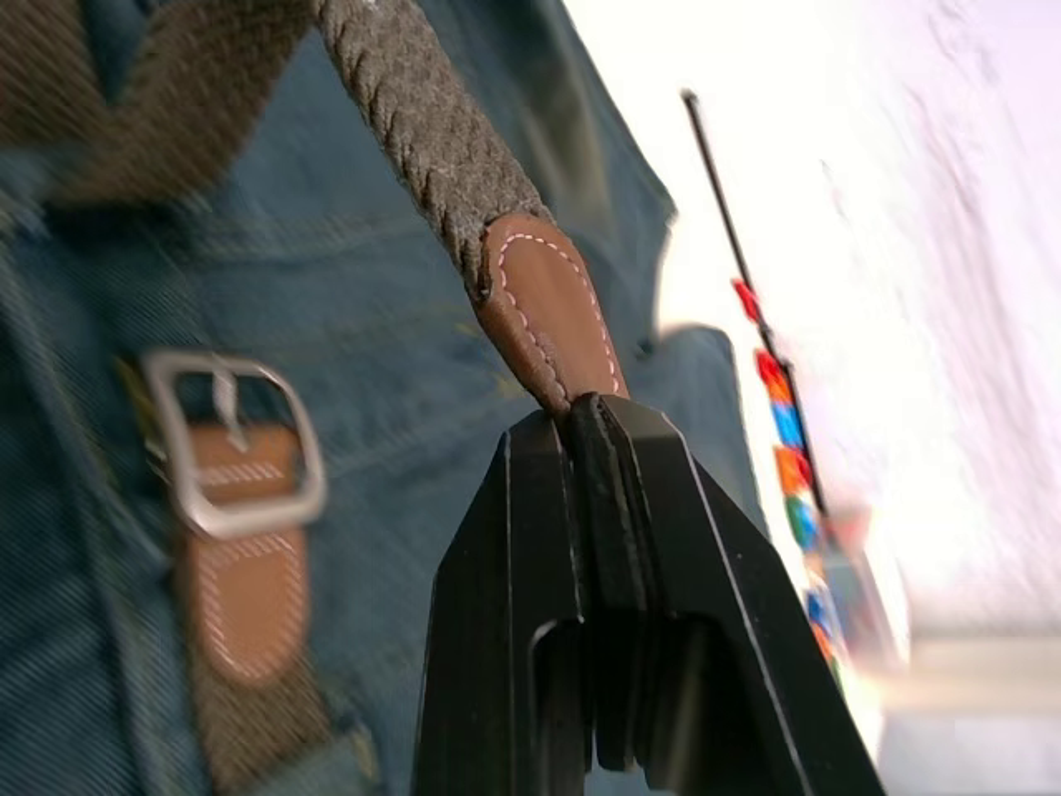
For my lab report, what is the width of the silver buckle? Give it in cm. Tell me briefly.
Best guess: 3.8cm.
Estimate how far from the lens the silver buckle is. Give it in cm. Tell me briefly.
Looks like 15.6cm.
